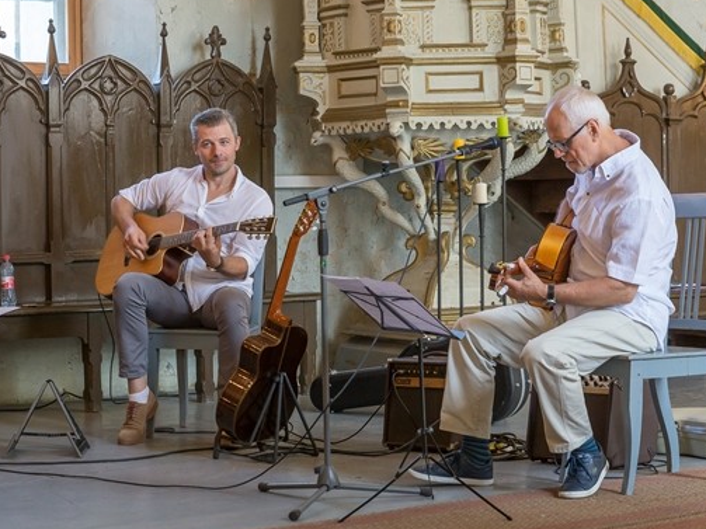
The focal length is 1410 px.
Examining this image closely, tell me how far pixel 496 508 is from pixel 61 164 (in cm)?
389

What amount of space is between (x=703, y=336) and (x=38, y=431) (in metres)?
5.10

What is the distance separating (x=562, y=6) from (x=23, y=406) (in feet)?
12.2

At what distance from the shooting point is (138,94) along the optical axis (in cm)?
765

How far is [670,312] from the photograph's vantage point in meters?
4.85

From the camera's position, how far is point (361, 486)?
4.86 m

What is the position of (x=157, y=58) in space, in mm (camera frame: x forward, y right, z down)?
(7877, -1092, -1155)

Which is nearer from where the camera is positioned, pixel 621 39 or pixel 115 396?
pixel 115 396

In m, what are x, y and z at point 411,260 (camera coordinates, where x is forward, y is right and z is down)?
(8.30, 0.35, -0.02)

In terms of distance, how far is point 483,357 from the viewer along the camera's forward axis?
15.9 ft

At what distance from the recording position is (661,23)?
896cm

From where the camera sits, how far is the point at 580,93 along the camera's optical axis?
4.81 m

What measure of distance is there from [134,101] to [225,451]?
2631 mm

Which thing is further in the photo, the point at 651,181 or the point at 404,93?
the point at 404,93

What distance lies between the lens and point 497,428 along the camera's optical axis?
20.7ft

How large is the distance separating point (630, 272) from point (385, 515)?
44.2 inches

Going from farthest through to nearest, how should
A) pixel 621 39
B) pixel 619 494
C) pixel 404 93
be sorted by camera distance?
pixel 621 39 > pixel 404 93 > pixel 619 494

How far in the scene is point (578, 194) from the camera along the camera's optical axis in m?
4.90

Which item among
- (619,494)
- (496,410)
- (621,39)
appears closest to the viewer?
(619,494)

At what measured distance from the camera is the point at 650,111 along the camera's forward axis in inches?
343

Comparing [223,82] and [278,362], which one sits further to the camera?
[223,82]

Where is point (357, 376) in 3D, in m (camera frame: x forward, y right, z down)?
(6.73, 0.02, 0.53)

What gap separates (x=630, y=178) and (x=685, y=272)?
23.3 inches
